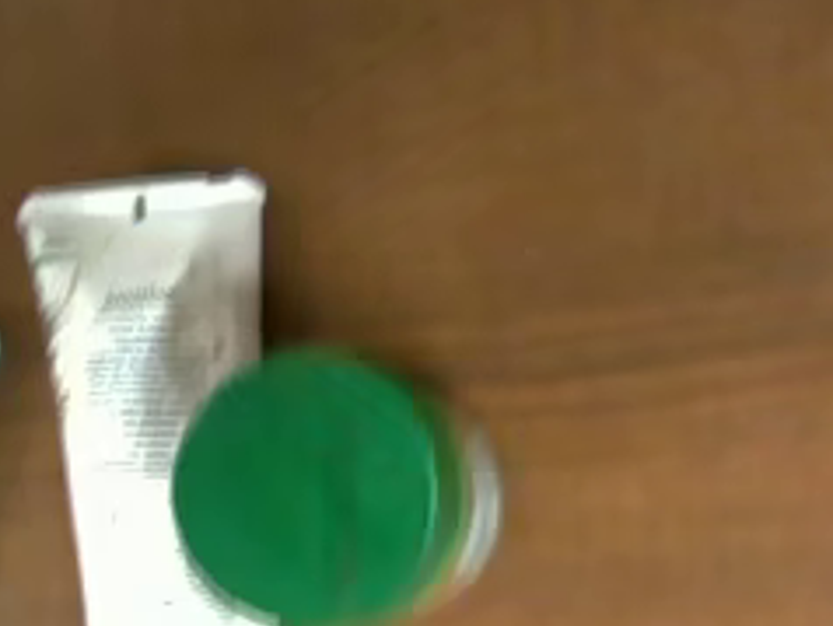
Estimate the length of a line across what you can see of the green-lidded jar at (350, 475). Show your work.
Actual size ~ 6.2 cm
Edge pixels: (259, 609), (411, 387)
Size in the image = sqrt((411 - 259)**2 + (609 - 387)**2) = 269 px
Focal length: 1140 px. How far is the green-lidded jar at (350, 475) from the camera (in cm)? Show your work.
Distance from the camera = focal length * actual size / size in the image = 1140 * 6.2 / 269 = 26.3 cm
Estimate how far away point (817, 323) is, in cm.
30.3
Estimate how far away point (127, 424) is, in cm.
33.1
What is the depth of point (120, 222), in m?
0.353
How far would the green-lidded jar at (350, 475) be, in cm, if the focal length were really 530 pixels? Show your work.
Distance from the camera = focal length * actual size / size in the image = 530 * 6.2 / 269 = 12.2 cm
